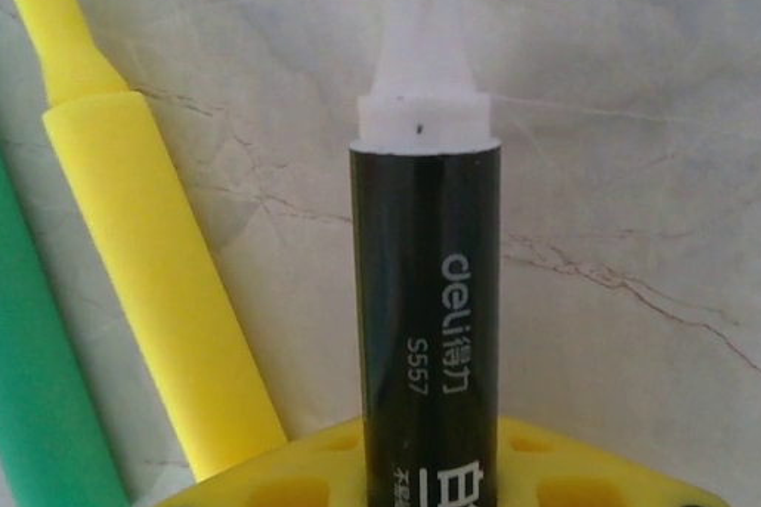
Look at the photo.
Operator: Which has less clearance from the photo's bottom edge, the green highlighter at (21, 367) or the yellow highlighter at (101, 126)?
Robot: the green highlighter
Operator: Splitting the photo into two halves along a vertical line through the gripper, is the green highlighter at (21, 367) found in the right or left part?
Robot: left
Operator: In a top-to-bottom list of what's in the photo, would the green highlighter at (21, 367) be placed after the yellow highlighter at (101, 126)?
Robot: yes
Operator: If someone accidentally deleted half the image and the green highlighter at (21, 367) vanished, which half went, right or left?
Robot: left
